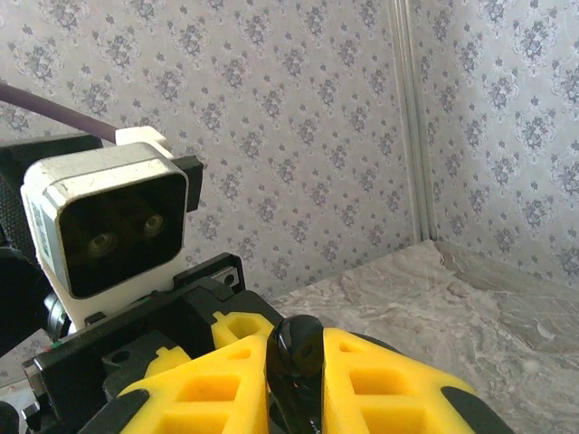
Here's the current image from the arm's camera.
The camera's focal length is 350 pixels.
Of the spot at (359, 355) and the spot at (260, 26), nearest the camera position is the spot at (359, 355).
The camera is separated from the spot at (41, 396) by 12.2 centimeters.
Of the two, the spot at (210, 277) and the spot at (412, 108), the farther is the spot at (412, 108).
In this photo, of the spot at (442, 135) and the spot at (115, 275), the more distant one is the spot at (442, 135).
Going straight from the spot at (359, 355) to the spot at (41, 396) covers 11.7 centimeters.
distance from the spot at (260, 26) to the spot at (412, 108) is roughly 35.3 centimeters
